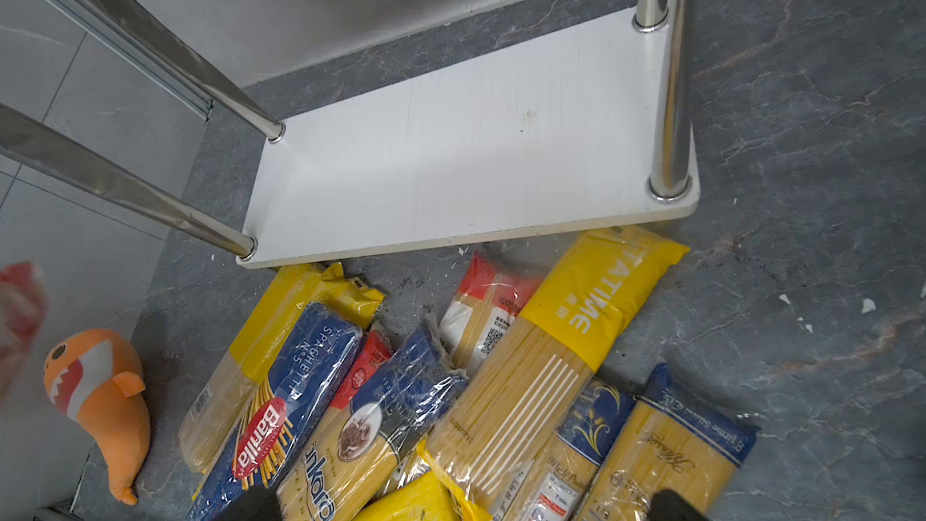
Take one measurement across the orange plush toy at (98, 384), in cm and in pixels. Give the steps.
Actual span ≈ 18.3 cm
Endpoints: (68, 338), (145, 455)
Span in pixels = √((145 − 68)² + (455 − 338)²) = 140 px
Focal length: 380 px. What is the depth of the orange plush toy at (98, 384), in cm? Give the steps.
Distance from the camera = focal length × actual span / span in pixels = 380 × 18.3 / 140 = 49.7 cm
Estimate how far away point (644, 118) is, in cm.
31.6
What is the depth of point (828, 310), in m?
0.284
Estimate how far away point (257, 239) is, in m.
0.473
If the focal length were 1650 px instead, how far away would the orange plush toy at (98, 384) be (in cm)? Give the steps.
Distance from the camera = focal length × actual span / span in pixels = 1650 × 18.3 / 140 = 215.7 cm
